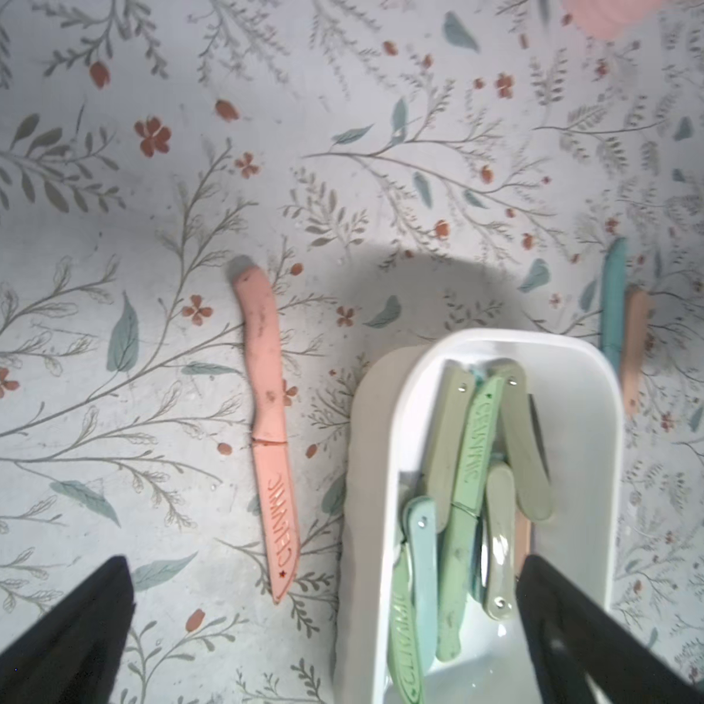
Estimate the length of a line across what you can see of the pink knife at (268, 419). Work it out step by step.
Real span ≈ 16.6 cm
Edges: (251, 267), (288, 589)
Apparent span = √((288 − 251)² + (589 − 267)²) = 324 px
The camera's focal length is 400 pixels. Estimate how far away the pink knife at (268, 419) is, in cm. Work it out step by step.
Distance from the camera = focal length × real span / apparent span = 400 × 16.6 / 324 = 20.5 cm
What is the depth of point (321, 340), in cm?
22.7
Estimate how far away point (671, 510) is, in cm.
37.2
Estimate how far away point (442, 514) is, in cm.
25.0
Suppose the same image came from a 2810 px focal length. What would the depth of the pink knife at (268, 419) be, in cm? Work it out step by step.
Distance from the camera = focal length × real span / apparent span = 2810 × 16.6 / 324 = 144.0 cm
